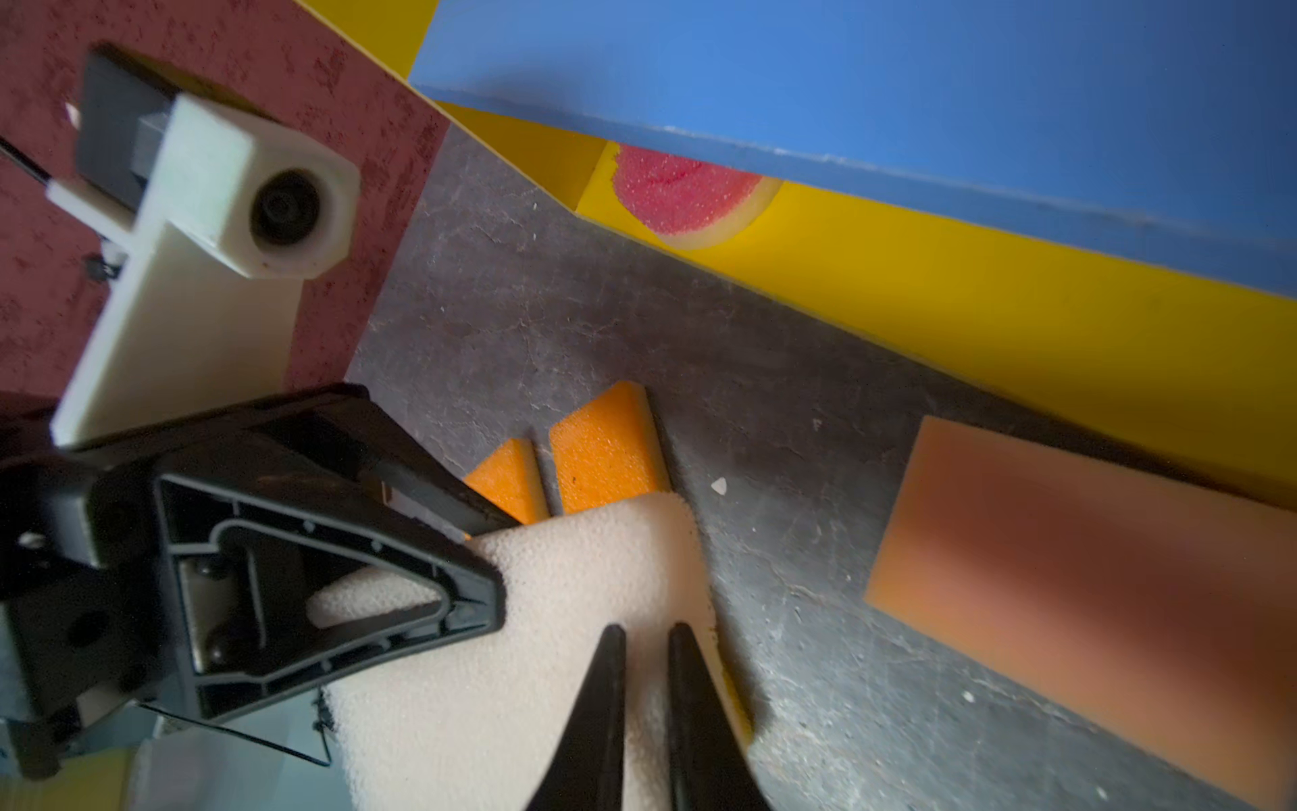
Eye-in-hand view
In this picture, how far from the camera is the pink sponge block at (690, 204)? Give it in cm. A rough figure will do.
24 centimetres

